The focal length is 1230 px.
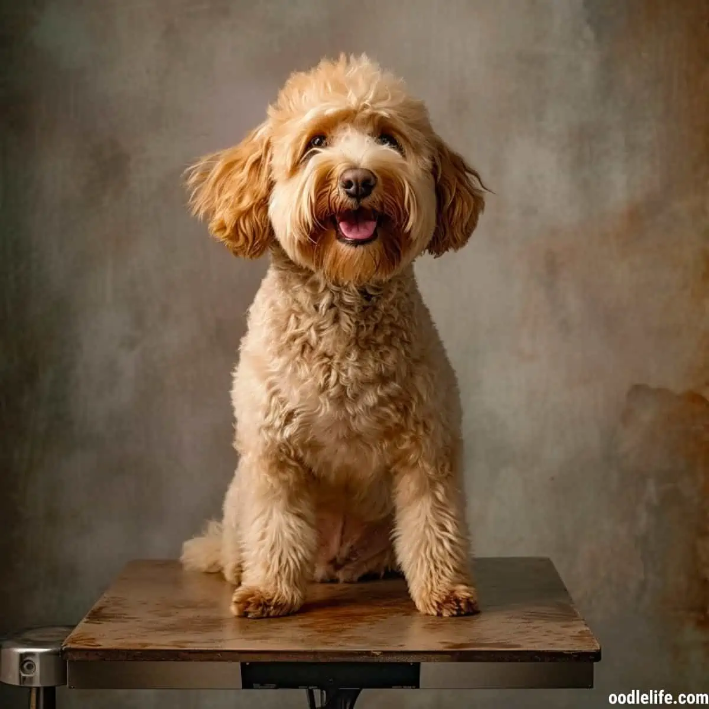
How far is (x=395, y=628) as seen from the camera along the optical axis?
2283 millimetres

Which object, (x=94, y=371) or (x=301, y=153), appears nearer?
(x=301, y=153)

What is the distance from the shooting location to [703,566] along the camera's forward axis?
3602 millimetres

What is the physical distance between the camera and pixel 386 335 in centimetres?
240

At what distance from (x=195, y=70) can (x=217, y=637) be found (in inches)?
72.7

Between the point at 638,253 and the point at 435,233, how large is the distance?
1.28 meters

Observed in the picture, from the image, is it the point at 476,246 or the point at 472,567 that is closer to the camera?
the point at 472,567

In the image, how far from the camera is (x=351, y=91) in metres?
2.28

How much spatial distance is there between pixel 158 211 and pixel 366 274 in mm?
1407

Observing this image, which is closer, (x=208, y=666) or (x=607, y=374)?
(x=208, y=666)

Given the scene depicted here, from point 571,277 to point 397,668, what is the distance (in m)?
1.67

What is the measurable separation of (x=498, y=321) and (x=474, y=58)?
0.75 metres

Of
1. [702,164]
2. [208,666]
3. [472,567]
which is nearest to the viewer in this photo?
[208,666]

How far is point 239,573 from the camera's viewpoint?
104 inches

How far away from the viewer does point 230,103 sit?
349 cm

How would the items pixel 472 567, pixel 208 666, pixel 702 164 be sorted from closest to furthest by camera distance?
pixel 208 666
pixel 472 567
pixel 702 164

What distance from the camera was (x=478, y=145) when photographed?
349 centimetres

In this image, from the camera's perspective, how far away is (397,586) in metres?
2.63

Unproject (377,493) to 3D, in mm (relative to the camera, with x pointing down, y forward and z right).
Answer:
(288, 2545, 47)

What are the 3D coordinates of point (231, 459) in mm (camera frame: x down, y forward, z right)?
(307, 3600, -361)

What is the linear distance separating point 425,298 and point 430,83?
61cm

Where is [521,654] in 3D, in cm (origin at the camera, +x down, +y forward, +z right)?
(52, 213, 29)

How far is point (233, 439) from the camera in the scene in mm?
3578
